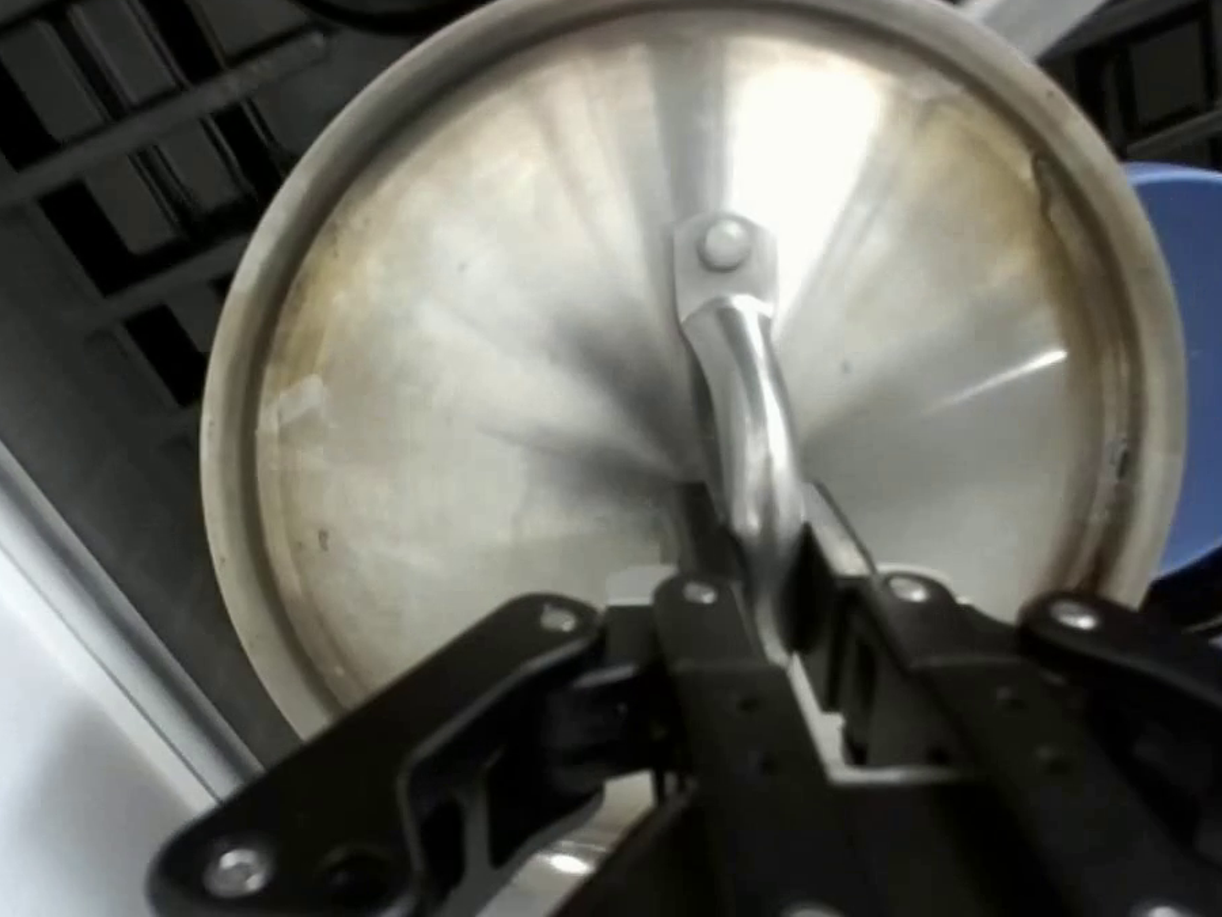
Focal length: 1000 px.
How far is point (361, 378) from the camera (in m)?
0.189
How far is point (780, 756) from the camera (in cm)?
9.0
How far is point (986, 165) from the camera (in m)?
0.182
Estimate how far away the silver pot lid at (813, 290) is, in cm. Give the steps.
Actual size ≈ 17.5 cm
Edge pixels: (209, 387), (1151, 237)
Size in the image = √((1151 − 209)² + (387 − 237)²) = 954 px
Distance from the camera = focal length × actual size / size in the image = 1000 × 17.5 / 954 = 18.3 cm
